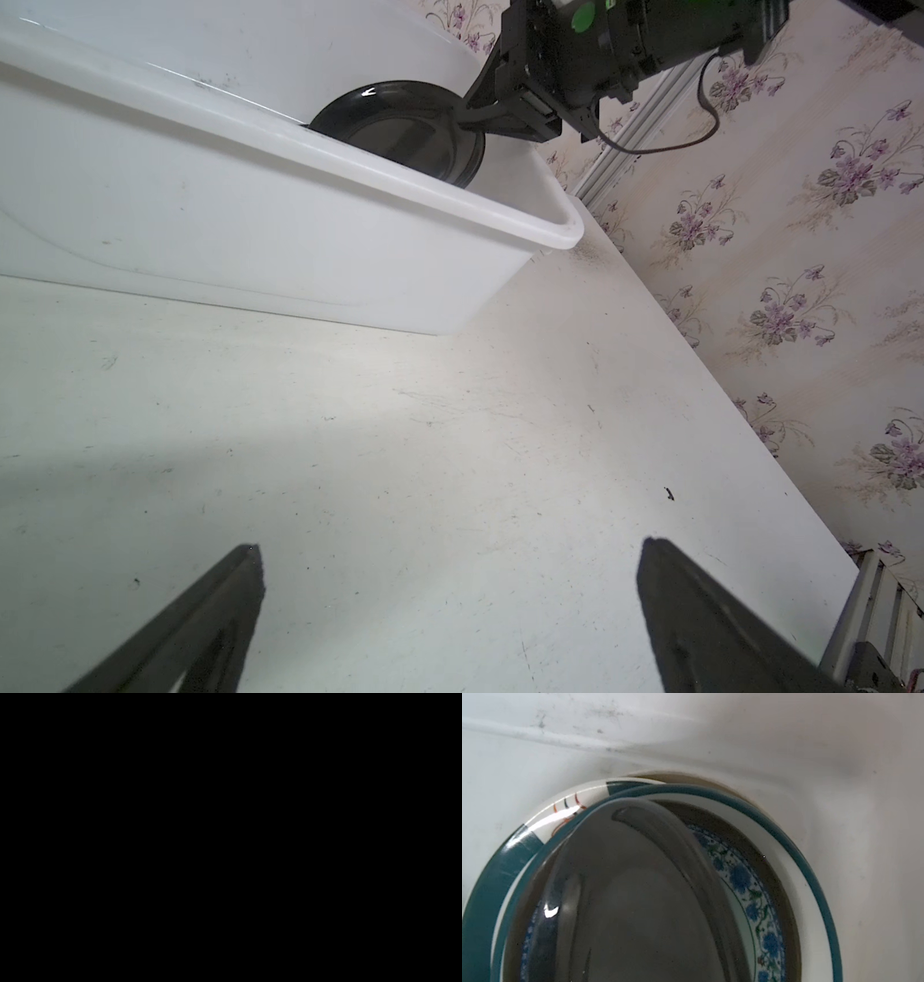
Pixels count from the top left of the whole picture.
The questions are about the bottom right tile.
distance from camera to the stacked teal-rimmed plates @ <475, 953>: 23.0 centimeters
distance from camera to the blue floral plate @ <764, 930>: 18.5 centimeters
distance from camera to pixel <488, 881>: 23.3 centimeters
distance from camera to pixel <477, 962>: 22.9 centimeters
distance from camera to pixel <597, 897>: 14.8 centimeters
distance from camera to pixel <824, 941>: 17.9 centimeters
